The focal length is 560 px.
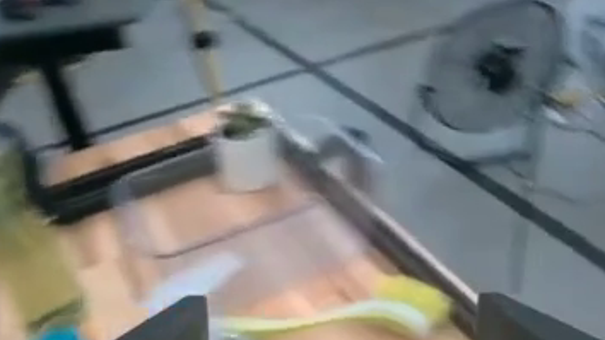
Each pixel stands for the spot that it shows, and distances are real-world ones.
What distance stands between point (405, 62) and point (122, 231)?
2.69 m

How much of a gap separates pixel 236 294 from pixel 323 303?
0.09 meters

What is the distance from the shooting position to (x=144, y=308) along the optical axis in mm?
545

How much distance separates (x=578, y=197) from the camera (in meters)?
1.96

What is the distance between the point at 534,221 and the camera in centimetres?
188.2

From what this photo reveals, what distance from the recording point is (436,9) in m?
3.80

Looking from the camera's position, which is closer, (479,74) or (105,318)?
(105,318)

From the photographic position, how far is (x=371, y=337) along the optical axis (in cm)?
48.6

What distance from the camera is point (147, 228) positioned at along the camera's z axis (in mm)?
661

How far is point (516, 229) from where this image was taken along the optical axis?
1856 mm

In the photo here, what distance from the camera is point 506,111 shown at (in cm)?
218.4

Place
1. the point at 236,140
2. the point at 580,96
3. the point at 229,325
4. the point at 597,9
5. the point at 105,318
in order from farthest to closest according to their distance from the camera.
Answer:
the point at 597,9
the point at 580,96
the point at 236,140
the point at 105,318
the point at 229,325

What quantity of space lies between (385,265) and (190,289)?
201mm

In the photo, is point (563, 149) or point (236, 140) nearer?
point (236, 140)

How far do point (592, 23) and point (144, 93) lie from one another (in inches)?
98.16

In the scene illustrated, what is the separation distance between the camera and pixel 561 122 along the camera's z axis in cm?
240.8

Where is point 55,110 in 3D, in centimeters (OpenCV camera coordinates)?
(-67.3, -16.0, 151.3)

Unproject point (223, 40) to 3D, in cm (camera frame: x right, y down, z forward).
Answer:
(-53.2, -85.4, 377.5)

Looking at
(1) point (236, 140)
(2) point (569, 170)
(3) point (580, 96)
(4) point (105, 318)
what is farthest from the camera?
(3) point (580, 96)

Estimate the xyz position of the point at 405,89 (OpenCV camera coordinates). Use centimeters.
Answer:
(52.0, -39.7, 285.1)

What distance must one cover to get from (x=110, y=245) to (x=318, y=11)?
3636 millimetres

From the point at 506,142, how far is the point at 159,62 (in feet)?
7.32

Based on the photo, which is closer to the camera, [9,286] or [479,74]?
[9,286]
